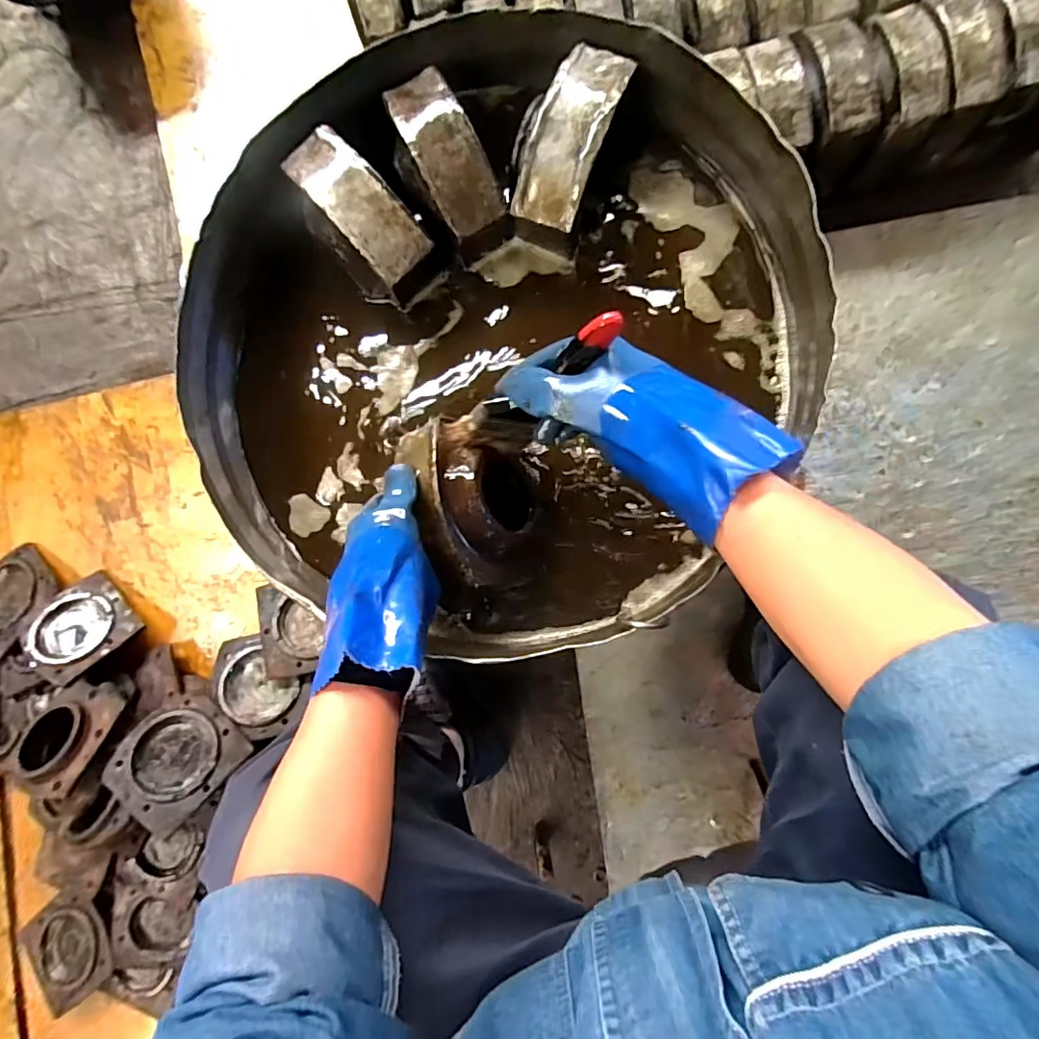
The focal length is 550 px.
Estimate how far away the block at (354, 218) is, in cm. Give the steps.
Opposite edges: (298, 146), (423, 297)
Actual size ~ 18.4 cm
Apparent size = sqrt((423 - 298)**2 + (297 - 146)**2) = 196 px
Distance from the camera = focal length * actual size / apparent size = 550 * 18.4 / 196 = 51.6 cm
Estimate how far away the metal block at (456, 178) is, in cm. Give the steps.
Opposite edges: (398, 86), (495, 249)
Actual size ~ 18.2 cm
Apparent size = sqrt((495 - 398)**2 + (249 - 86)**2) = 190 px
Distance from the camera = focal length * actual size / apparent size = 550 * 18.2 / 190 = 52.7 cm
